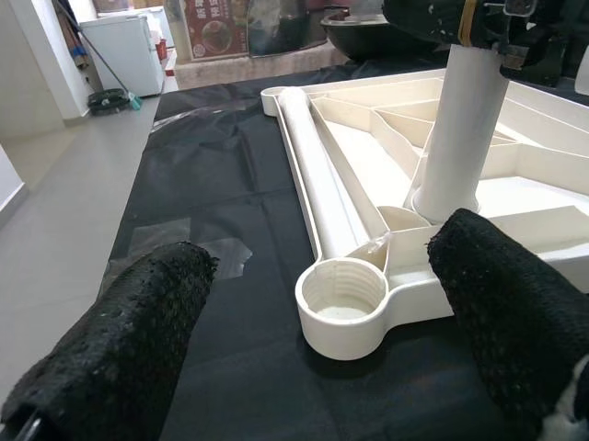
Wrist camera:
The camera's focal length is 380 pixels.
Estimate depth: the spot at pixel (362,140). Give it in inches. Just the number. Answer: 18.9
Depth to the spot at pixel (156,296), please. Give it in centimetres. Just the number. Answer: 7.2
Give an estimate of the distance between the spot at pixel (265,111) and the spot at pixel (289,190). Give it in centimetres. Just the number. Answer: 26.2
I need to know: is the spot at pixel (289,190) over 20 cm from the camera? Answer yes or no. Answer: yes
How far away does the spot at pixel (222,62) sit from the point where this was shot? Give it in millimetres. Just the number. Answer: 1126
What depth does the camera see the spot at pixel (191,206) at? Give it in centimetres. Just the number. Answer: 39.8
